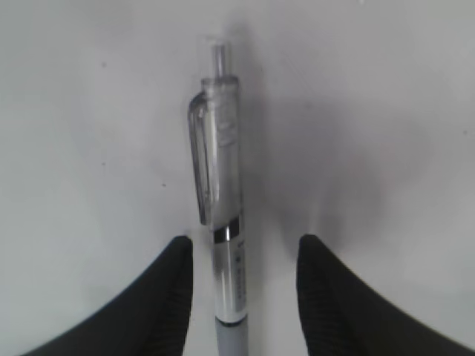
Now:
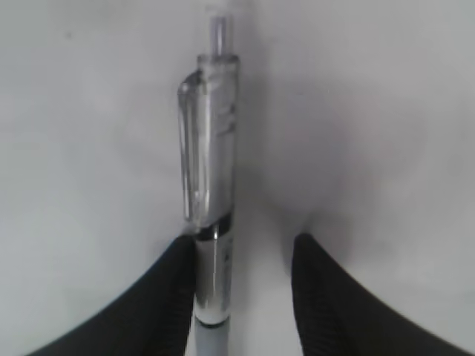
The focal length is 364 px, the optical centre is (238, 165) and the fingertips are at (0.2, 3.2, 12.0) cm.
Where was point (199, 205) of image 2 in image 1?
[210, 211]
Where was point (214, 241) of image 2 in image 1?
[227, 243]
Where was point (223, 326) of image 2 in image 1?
[241, 325]
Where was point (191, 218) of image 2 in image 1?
[205, 222]
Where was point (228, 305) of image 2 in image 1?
[244, 304]
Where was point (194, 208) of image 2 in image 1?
[206, 213]
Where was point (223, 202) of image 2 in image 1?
[233, 207]
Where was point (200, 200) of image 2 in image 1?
[211, 206]
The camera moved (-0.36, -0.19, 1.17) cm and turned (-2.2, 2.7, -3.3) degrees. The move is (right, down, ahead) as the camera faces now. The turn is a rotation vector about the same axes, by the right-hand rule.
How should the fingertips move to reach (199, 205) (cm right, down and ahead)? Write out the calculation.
In image 1: (210, 211)
Lens distortion: small
With the camera's turn undone = (210, 211) rotated by (2.2, -2.7, 3.3) degrees = (191, 195)
Shift in y = 195 - 205 = -10 px
Pixels from centre = 195 - 165 = 30 px
Depth = (focal length · move down - pixels from centre · move ahead) / shift = (364 · (-0.19) - 30 · 1.17) / (-10) = (-69.16 - 35.1) / (-10) = -104.26 / (-10) = 10.4 cm
Right of the camera = (x - centre x) · depth / focal length = (199 - 238) · 10.4 / 364 = -1.1 cm
Down from the camera = (y - centre y) · depth / focal length = (205 - 165) · 10.4 / 364 = 1.1 cm
Offset = (right, down, depth) - fingertips = (-1.1, 1.1, 10.4) - (0.2, 3.2, 12.0) = (-1.3, -2.1, -1.6) cm
Is that point where the fingertips would close? no
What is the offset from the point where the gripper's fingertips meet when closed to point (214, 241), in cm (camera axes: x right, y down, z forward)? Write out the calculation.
In image 1: (227, 243)
Lens distortion: small
With the camera's turn undone = (227, 243) rotated by (2.2, -2.7, 3.3) degrees = (206, 227)
Shift in y = 227 - 241 = -14 px
Pixels from centre = 227 - 165 = 62 px
Depth = (focal length · move down - pixels from centre · move ahead) / shift = (364 · (-0.19) - 62 · 1.17) / (-14) = (-69.16 - 72.54) / (-14) = -141.7 / (-14) = 10.1 cm
Right of the camera = (x - centre x) · depth / focal length = (214 - 238) · 10.1 / 364 = -0.7 cm
Down from the camera = (y - centre y) · depth / focal length = (241 - 165) · 10.1 / 364 = 2.1 cm
Offset = (right, down, depth) - fingertips = (-0.7, 2.1, 10.1) - (0.2, 3.2, 12.0) = (-0.9, -1.1, -1.9) cm
Is that point where the fingertips would close? maybe
